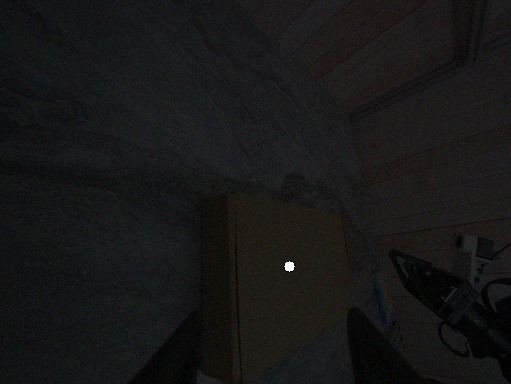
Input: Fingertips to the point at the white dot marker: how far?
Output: 17.6 centimeters
